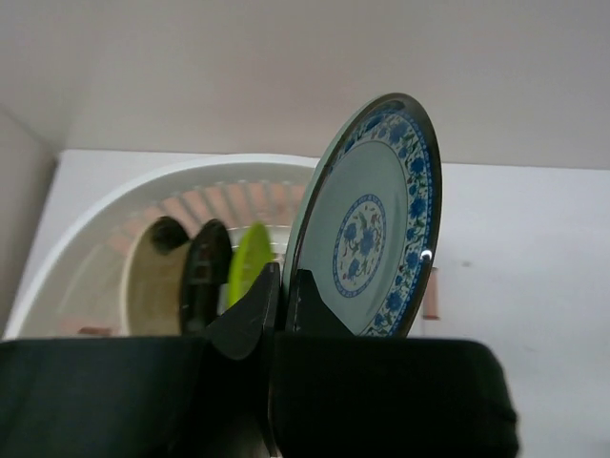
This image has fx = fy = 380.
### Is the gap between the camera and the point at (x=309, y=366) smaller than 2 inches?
yes

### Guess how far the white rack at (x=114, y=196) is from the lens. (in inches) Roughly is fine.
It's about 13 inches away.

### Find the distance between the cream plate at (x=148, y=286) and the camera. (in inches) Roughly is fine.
About 14 inches.

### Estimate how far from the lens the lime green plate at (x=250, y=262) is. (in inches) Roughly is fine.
Approximately 13 inches.

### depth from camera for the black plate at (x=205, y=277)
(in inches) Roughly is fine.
14 inches from the camera.

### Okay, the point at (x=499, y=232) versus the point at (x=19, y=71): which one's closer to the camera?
The nearer one is the point at (x=19, y=71).

